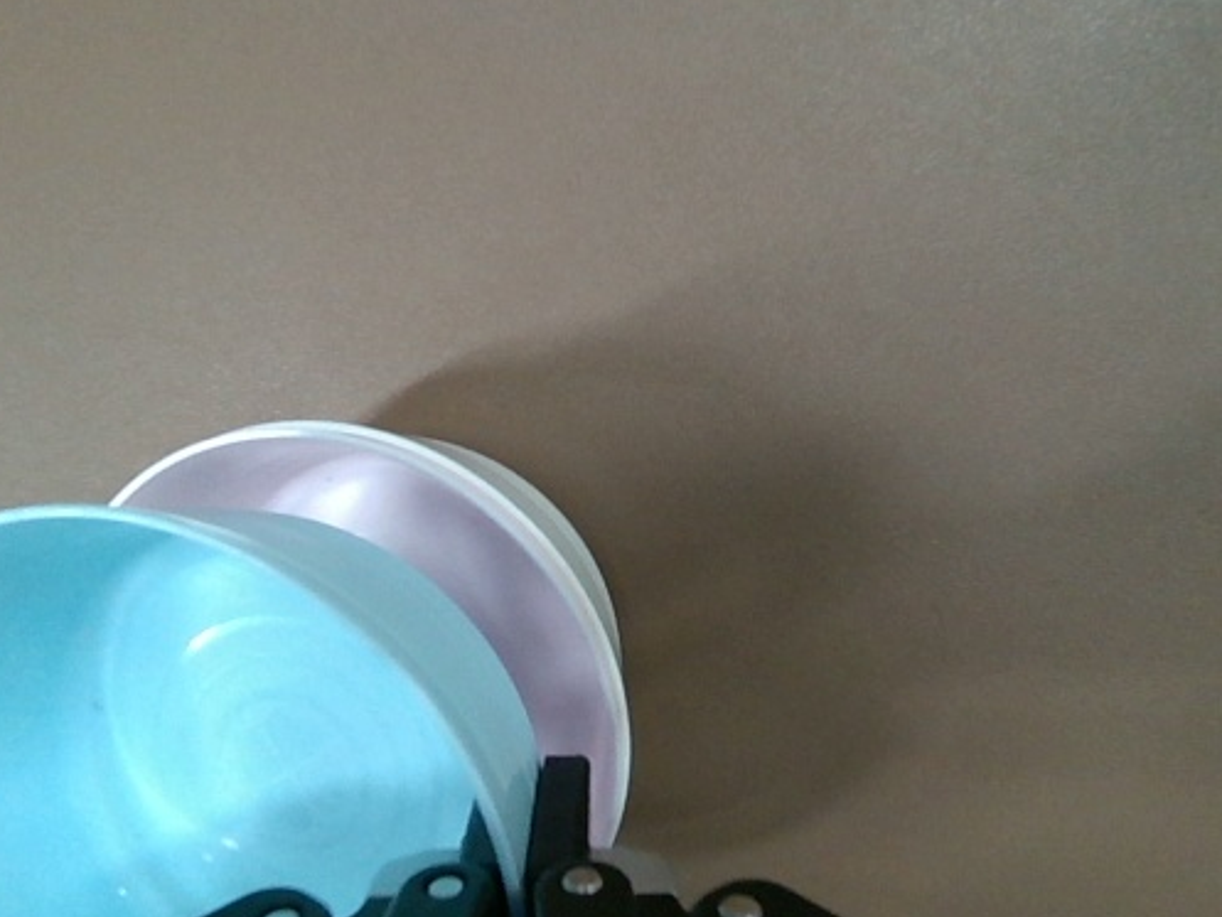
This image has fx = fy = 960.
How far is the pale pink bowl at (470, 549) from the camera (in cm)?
20.7
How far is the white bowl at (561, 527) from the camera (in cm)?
20.8
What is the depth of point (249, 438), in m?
0.209
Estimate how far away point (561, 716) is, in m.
0.211
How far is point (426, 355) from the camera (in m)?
0.213
